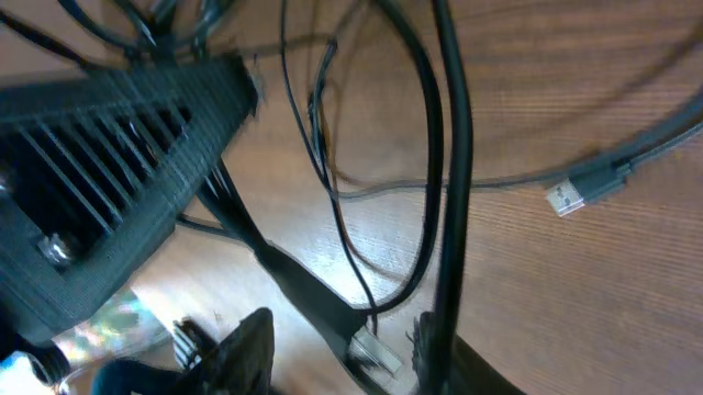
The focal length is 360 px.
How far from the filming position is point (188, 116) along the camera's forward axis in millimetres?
91

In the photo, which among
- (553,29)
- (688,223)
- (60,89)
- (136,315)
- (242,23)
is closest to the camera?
(60,89)

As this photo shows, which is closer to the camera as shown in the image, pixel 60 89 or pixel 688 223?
pixel 60 89

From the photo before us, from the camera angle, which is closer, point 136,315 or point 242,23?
point 242,23

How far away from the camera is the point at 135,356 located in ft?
7.312

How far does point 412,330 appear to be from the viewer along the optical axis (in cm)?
24.2

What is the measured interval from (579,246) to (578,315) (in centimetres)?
3.4

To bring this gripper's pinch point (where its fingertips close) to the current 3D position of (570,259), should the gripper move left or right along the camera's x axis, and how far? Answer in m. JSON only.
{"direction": "right", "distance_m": 0.107}

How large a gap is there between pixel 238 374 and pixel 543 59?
0.604 feet

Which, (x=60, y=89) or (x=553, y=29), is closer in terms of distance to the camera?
(x=60, y=89)

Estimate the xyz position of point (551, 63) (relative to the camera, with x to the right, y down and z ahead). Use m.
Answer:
(0.097, -0.063, 0.168)

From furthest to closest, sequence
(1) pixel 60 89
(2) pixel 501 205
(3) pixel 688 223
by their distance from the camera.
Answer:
(2) pixel 501 205 > (3) pixel 688 223 > (1) pixel 60 89

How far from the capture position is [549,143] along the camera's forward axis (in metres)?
0.172

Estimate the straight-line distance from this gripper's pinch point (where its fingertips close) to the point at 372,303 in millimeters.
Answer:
177

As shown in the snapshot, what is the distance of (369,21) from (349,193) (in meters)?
0.122

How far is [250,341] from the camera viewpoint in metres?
0.073

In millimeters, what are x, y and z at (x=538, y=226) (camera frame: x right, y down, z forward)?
(96, 15, 179)

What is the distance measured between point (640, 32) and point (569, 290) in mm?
117

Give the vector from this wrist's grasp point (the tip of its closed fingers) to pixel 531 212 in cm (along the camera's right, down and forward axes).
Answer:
(9.4, -2.7, 8.7)

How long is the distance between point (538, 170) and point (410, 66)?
0.100m

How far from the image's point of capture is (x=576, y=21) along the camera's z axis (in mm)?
160

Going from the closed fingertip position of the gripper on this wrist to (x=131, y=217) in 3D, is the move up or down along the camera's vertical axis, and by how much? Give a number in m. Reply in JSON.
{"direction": "up", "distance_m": 0.029}

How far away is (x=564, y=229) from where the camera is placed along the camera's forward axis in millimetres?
171

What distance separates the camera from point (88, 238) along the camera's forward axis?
0.309 ft

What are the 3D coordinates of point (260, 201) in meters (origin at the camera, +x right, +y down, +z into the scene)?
(-0.088, 0.005, 0.361)

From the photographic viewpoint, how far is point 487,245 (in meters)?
0.199

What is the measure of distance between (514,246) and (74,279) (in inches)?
7.36
